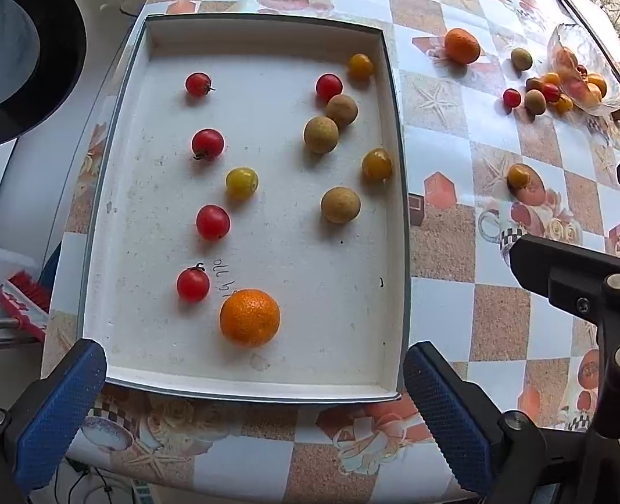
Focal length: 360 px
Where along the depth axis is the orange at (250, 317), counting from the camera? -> approx. 8.1in
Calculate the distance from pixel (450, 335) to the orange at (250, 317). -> approx. 6.2in
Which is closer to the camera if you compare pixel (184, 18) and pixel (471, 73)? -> pixel (184, 18)
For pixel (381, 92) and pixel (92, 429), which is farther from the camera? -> pixel (381, 92)
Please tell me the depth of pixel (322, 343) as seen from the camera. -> approx. 9.5in
